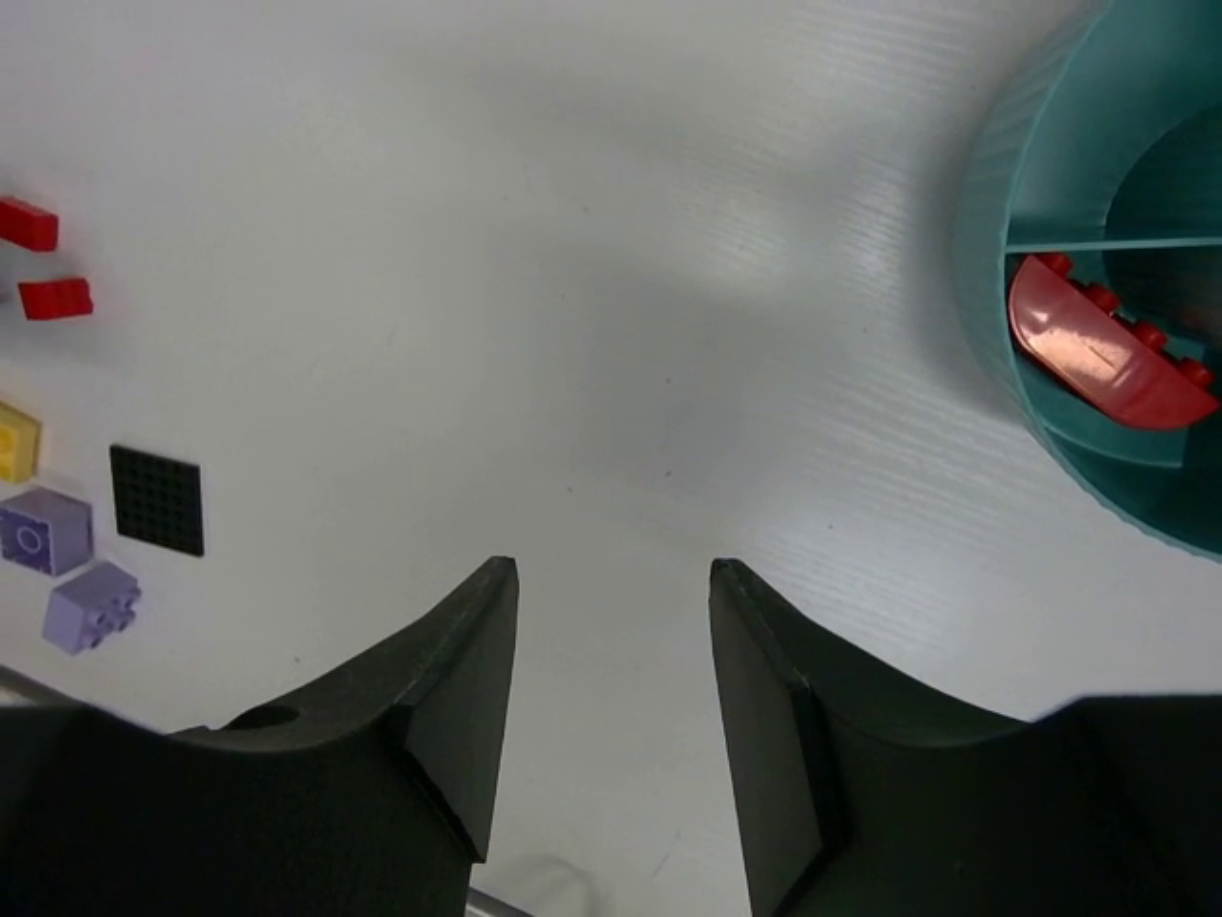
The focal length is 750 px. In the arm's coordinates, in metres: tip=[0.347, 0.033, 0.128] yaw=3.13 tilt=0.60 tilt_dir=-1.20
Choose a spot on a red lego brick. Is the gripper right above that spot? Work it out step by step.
Red lego brick: pixel (48, 300)
Spot straight below the gripper: (708, 413)
Error right in the picture ≈ -0.277 m
Error up in the picture ≈ 0.039 m
Picture right, in the arm's axes = (cos(yaw), sin(yaw)) = (cos(3.13), sin(3.13)) = (-1.000, 0.012)
Picture up, in the arm's axes = (-sin(yaw), cos(yaw)) = (-0.012, -1.000)
Move = error right · picture right + error up · picture up = -0.277 · (-1.000, 0.012) + 0.039 · (-0.012, -1.000) = (0.277, -0.042) m
Target = tip + move = (0.347, 0.033) + (0.277, -0.042) = (0.624, -0.009) m
Length of the move = √(0.277² + (-0.042)²) = 0.280 m
Lined up (within 0.02 m)? 0.280 ≥ 0.02, so no
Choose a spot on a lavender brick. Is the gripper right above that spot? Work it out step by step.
Lavender brick: pixel (90, 610)
Spot straight below the gripper: (708, 413)
Error right in the picture ≈ -0.289 m
Error up in the picture ≈ -0.105 m
Picture right, in the arm's axes = (cos(yaw), sin(yaw)) = (cos(3.13), sin(3.13)) = (-1.000, 0.012)
Picture up, in the arm's axes = (-sin(yaw), cos(yaw)) = (-0.012, -1.000)
Move = error right · picture right + error up · picture up = -0.289 · (-1.000, 0.012) + (-0.105) · (-0.012, -1.000) = (0.290, 0.102) m
Target = tip + move = (0.347, 0.033) + (0.290, 0.102) = (0.637, 0.135) m
Length of the move = √(0.290² + 0.102²) = 0.307 m
Lined up (within 0.02 m)? 0.307 ≥ 0.02, so no
